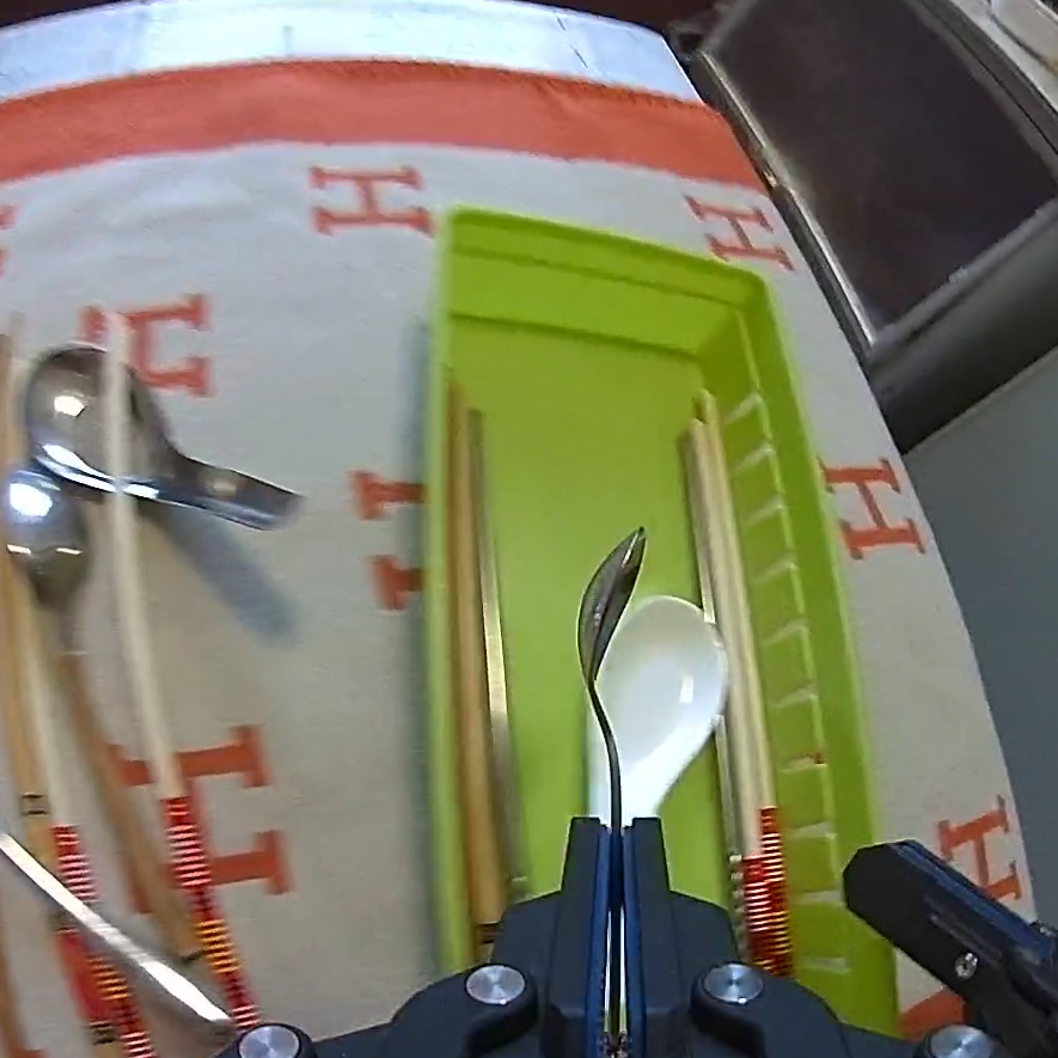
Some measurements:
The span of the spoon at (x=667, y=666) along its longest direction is 5 cm.
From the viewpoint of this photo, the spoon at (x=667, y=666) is 22 cm away.
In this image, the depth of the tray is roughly 25 cm.
